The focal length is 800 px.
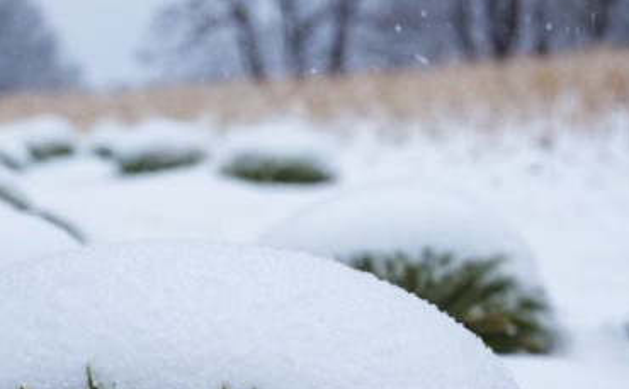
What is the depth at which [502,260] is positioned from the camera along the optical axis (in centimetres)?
363

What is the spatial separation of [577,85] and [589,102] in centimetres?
72

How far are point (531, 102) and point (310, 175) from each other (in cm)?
321

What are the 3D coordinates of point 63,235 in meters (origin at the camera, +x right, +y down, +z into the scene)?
(-0.87, 0.14, 2.71)

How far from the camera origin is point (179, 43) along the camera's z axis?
25333mm

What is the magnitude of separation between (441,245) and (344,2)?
67.7ft

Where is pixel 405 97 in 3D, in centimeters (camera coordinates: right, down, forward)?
(132, -142, 1208)

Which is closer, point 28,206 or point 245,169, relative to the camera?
point 28,206

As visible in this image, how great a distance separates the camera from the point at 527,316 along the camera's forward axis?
3.64 m

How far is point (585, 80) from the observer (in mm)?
10647

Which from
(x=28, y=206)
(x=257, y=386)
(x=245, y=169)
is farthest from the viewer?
(x=245, y=169)

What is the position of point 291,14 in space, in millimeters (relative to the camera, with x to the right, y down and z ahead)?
(-779, -5799, 26325)

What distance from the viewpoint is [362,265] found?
3.42m

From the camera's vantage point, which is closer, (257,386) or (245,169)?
(257,386)

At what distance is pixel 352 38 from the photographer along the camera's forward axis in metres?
37.2

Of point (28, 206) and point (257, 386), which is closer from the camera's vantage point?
point (257, 386)

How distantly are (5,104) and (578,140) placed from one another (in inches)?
544

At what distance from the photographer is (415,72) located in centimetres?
1419

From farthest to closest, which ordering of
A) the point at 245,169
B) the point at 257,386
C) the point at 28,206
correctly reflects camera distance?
the point at 245,169 → the point at 28,206 → the point at 257,386

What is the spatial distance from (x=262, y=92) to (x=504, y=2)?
15.8 meters

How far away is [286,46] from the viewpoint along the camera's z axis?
95.3 ft

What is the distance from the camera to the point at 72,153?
42.6ft

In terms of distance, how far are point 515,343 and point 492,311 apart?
0.21 m
